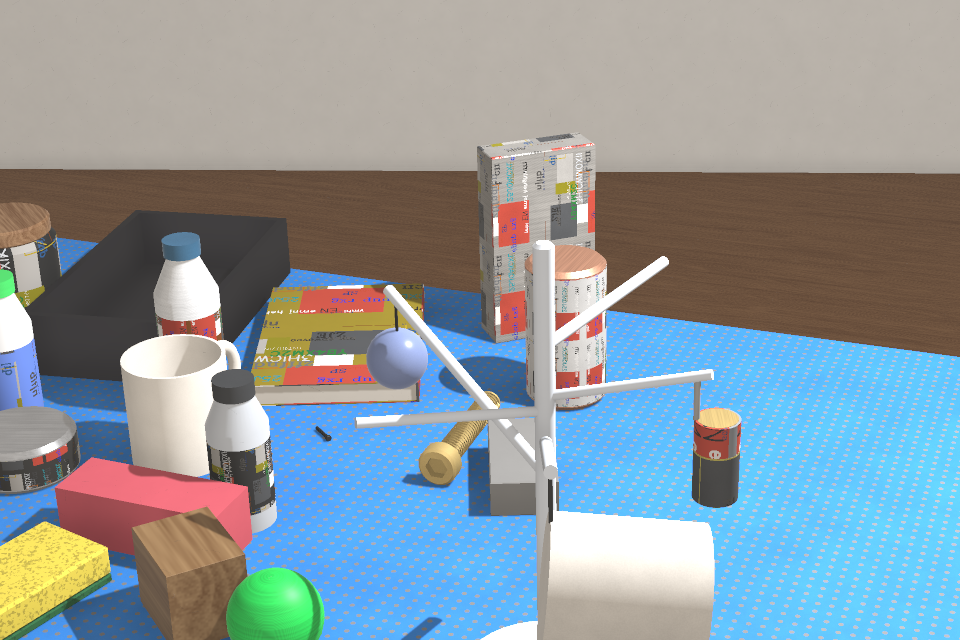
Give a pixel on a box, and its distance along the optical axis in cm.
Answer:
(526, 213), 145.8 cm

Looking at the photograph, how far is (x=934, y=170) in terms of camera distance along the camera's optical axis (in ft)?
13.54

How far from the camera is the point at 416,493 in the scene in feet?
4.14

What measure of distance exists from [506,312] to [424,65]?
2.71 metres

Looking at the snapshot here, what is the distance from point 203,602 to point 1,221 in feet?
1.81

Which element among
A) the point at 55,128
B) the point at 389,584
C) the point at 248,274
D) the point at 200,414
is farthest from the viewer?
the point at 55,128

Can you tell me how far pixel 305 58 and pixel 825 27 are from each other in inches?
49.55

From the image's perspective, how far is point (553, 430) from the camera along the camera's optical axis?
961 millimetres

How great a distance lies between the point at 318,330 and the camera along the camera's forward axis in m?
1.49

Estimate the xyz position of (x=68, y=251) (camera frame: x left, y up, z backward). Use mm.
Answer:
(421, 70, -1726)

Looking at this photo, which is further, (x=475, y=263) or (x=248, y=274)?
(x=475, y=263)

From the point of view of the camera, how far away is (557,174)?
1454mm

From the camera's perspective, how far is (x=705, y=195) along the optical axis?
13.219 feet

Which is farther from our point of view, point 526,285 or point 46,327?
point 46,327

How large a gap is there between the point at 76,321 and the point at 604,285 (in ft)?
1.48

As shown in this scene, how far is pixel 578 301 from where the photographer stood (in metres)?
1.33

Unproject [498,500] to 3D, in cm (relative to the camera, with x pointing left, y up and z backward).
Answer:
(-1.3, -13.1, -122.3)

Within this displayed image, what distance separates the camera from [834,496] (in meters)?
1.24

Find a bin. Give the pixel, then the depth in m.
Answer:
[132, 282], 1.639 m
